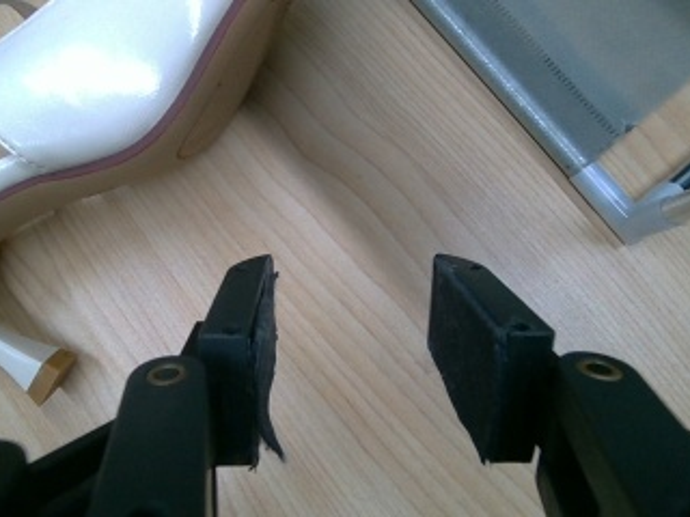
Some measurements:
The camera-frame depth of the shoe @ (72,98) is 11.6 centimetres.
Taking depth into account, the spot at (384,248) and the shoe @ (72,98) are 11.7 centimetres apart.
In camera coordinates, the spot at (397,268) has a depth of 18.5 centimetres.
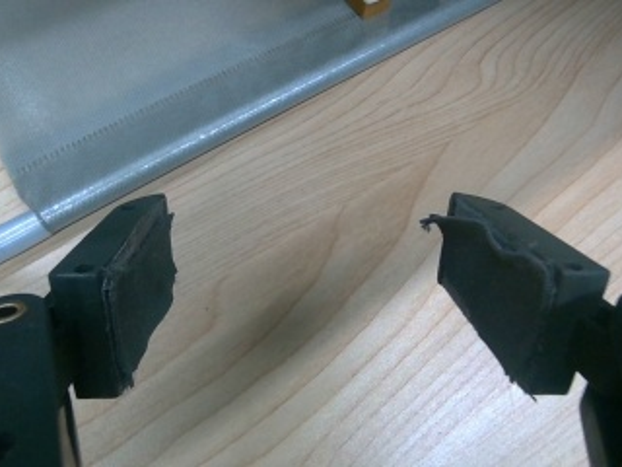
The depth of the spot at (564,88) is 19.8 centimetres.
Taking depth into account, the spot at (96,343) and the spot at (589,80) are 22.7 centimetres apart.
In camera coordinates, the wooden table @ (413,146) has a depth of 17.8 centimetres.
